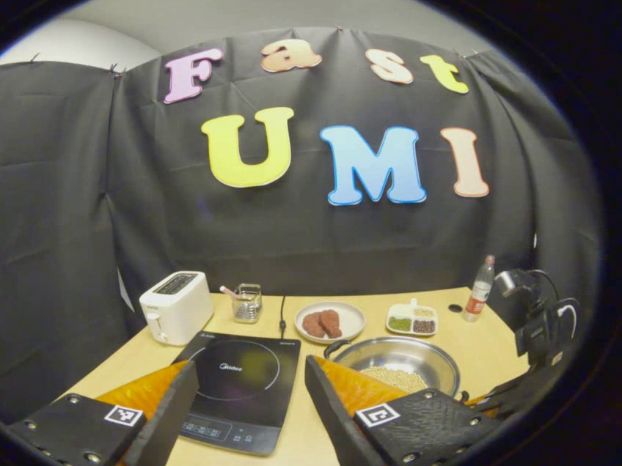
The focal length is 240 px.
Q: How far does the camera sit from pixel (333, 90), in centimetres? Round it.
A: 79 cm
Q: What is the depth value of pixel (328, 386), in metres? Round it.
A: 0.11 m
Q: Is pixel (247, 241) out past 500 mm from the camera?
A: yes
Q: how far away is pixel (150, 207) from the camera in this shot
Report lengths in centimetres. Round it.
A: 87 cm
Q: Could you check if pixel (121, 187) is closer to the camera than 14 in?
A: no
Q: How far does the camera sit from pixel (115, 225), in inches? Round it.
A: 33 in
